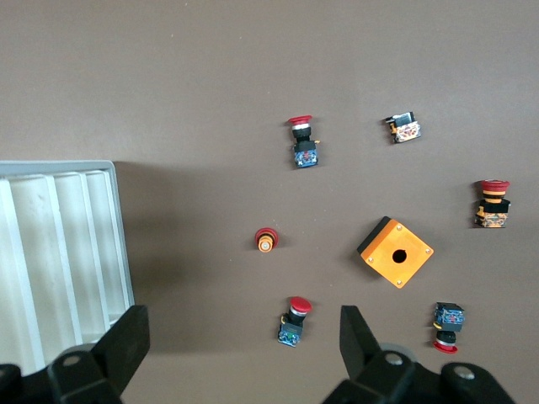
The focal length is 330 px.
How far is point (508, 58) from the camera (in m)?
0.499
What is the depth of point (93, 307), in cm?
47.3
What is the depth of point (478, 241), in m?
0.542
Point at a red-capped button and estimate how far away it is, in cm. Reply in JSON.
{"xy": [300, 305], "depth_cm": 54.5}
